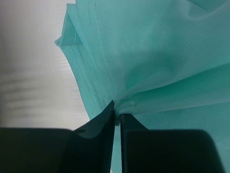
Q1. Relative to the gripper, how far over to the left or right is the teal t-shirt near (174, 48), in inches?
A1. right: 2

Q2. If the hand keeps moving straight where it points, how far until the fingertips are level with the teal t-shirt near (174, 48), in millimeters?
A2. 14

